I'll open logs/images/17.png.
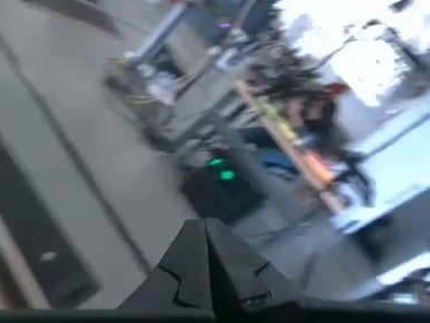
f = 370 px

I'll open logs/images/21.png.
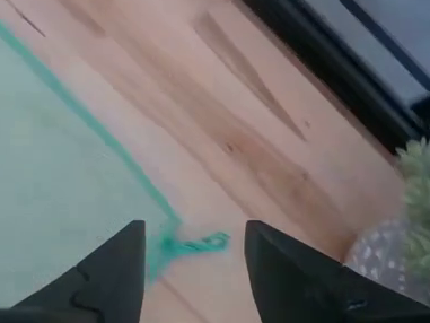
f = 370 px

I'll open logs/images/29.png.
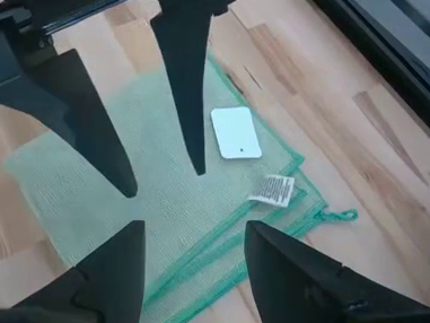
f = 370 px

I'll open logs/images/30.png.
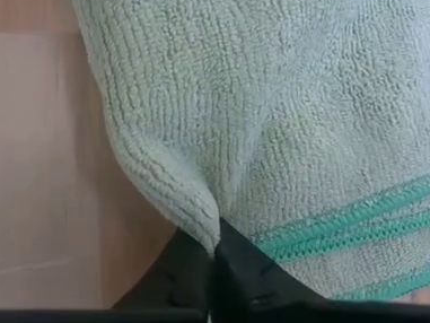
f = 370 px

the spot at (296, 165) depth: 0.12 metres
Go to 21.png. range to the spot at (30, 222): 0.16 metres
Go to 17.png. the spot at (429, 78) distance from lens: 3.43 metres
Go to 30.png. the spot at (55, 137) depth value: 0.10 metres
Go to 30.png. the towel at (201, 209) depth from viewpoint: 0.10 metres
